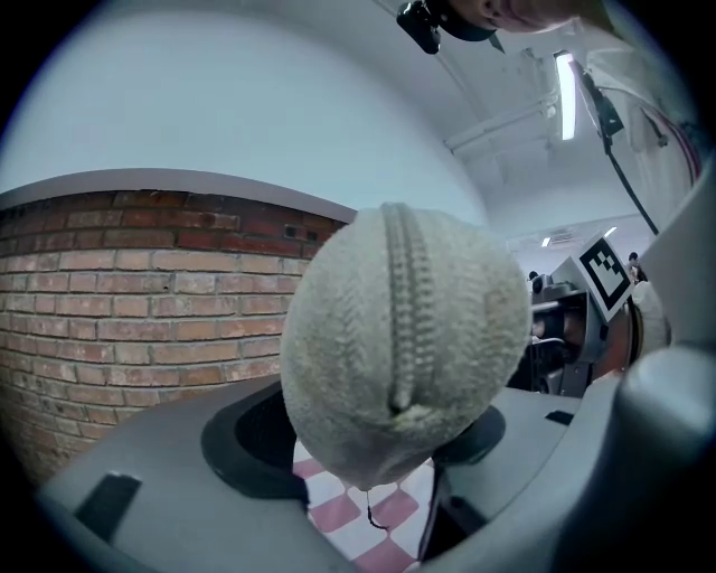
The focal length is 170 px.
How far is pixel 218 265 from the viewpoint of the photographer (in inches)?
14.62

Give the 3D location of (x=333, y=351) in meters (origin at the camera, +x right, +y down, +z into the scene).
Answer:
(-0.009, 0.023, 0.060)

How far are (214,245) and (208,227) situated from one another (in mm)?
55

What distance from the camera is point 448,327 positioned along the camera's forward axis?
2.06 inches

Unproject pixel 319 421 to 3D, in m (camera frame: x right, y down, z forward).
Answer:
(-0.017, 0.058, 0.063)

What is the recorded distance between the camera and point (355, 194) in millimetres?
498

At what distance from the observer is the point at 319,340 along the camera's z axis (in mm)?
63

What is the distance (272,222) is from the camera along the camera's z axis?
46.7 cm

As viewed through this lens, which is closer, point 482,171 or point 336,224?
point 336,224

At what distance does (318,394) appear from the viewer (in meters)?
0.06

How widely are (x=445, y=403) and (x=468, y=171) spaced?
2.99 metres

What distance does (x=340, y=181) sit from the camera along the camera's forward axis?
46.5cm

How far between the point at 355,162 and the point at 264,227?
0.38 meters

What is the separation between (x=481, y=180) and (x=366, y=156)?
9.192 ft

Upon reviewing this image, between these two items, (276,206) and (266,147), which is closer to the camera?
(266,147)

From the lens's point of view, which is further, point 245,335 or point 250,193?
point 245,335

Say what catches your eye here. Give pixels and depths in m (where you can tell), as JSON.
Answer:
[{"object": "thin thread", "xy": [369, 512]}, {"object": "case", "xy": [403, 326], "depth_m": 0.054}, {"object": "zip", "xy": [405, 281], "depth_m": 0.056}]

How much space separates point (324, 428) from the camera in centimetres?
6.2
